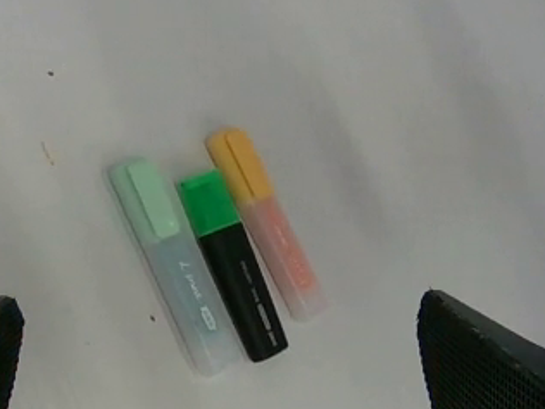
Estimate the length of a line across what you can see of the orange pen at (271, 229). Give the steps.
Physical size ~ 11.9 cm
Opposite edges: (221, 130), (314, 315)
Apparent size = sqrt((314 - 221)**2 + (315 - 130)**2) = 207 px
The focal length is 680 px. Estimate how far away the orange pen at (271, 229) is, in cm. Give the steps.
Distance = focal length * physical size / apparent size = 680 * 11.9 / 207 = 39.1 cm
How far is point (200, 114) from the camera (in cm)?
39.4
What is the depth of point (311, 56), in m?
0.46
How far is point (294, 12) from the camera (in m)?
0.46
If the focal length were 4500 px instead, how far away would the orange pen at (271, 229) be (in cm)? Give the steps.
Distance = focal length * physical size / apparent size = 4500 * 11.9 / 207 = 258.7 cm
